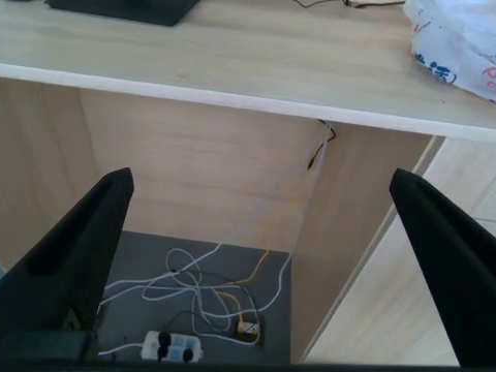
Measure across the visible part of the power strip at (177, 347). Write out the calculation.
Actual size ≈ 18.2 cm
Endpoints: (143, 345), (202, 350)
Size in pixels = √((202 − 143)² + (350 − 345)²) = 59 px
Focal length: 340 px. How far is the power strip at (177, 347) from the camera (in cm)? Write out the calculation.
Depth = focal length × actual size ÷ size in pixels = 340 × 18.2 ÷ 59 = 104.9 cm
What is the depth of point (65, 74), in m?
0.409
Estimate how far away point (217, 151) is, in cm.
103.2
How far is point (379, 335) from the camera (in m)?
0.786
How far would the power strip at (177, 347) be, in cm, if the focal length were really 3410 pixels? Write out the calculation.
Depth = focal length × actual size ÷ size in pixels = 3410 × 18.2 ÷ 59 = 1051.9 cm
